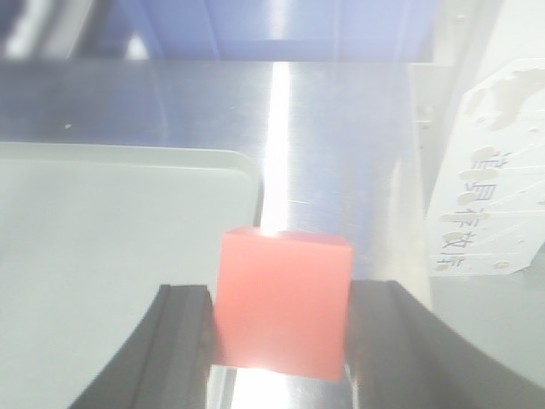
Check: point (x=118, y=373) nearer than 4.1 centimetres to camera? No.
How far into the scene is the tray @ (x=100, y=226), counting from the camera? Close to 37.5 centimetres.
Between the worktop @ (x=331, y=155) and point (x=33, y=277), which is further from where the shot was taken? I'd go with the worktop @ (x=331, y=155).
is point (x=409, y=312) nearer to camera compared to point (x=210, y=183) Yes.
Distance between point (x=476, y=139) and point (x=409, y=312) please It comes to 76.8 centimetres.
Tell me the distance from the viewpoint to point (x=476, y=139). It's 77.5 centimetres away.
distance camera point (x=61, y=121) Maybe 46.2 centimetres.
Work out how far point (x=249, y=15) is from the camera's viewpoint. 44.9 centimetres or so.
